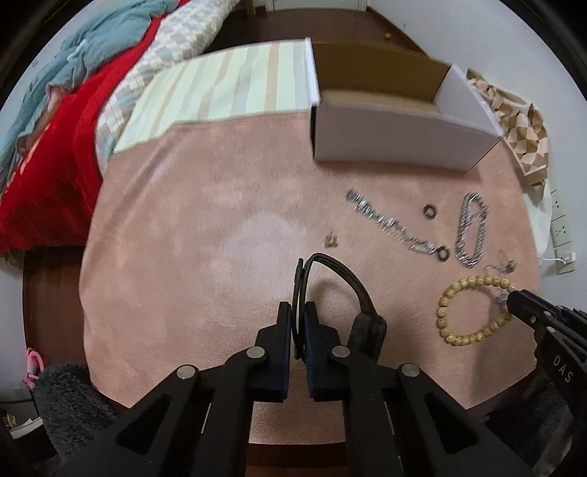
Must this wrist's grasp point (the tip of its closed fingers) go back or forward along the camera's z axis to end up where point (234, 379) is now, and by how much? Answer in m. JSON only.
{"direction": "back", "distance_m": 0.071}

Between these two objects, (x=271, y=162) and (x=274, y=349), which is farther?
(x=271, y=162)

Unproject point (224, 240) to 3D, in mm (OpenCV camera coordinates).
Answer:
(-57, -7, 177)

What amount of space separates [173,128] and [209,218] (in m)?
0.14

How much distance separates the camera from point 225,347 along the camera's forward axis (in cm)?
15.7

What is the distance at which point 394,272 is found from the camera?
0.540 feet

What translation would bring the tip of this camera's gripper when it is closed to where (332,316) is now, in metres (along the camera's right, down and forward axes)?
(0.028, 0.015, 0.029)

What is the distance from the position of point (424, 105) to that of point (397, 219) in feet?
0.57

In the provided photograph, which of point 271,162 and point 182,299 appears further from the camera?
point 271,162

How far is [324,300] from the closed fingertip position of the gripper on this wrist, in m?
0.04

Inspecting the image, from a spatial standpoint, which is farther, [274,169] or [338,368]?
[274,169]

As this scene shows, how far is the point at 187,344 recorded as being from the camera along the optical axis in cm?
15.8

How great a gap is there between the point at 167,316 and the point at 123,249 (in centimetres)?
8.8

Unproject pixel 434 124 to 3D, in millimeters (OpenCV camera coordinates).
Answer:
(107, -96, 129)

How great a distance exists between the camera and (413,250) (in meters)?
0.17

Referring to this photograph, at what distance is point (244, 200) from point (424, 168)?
0.570 ft

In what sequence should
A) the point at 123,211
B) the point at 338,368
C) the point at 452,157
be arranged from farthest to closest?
1. the point at 123,211
2. the point at 452,157
3. the point at 338,368

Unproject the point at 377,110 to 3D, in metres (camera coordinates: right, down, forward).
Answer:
(0.056, -0.095, 0.126)

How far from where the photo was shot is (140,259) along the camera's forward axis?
176 millimetres

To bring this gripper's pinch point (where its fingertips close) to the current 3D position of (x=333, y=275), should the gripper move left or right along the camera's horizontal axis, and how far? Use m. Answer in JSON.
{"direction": "right", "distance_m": 0.029}

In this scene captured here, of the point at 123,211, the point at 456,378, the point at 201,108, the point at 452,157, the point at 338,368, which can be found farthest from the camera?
the point at 201,108

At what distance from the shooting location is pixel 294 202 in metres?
0.18

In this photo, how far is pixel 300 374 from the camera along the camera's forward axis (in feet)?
0.49

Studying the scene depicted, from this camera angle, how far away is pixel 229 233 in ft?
0.58

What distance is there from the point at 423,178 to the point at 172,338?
0.27m

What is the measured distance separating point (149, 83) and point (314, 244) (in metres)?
0.40

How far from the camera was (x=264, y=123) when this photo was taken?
204mm
